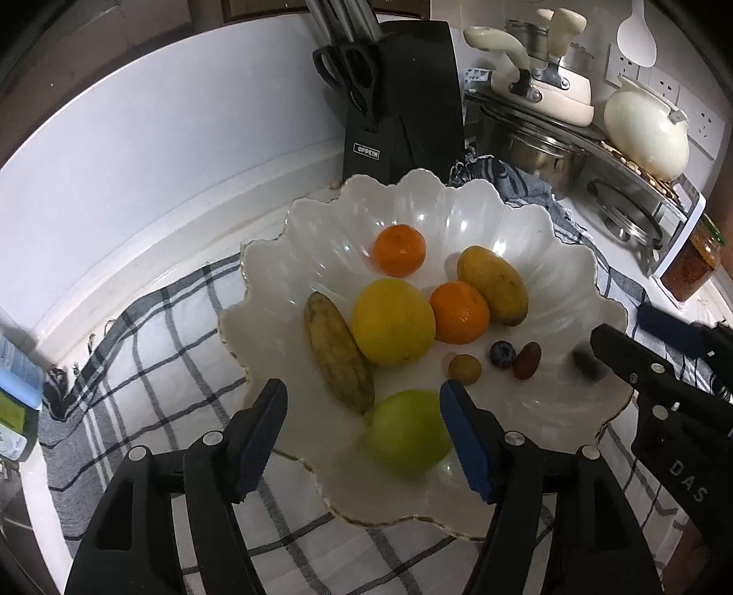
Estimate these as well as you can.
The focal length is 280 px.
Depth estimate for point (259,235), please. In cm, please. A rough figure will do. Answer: 31 centimetres.
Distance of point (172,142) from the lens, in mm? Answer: 204 millimetres.
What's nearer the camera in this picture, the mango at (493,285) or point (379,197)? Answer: The mango at (493,285).
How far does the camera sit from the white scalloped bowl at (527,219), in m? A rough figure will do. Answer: 0.22 metres.
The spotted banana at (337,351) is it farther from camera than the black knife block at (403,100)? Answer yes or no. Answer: No.
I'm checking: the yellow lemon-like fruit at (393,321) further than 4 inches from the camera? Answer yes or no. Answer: Yes.
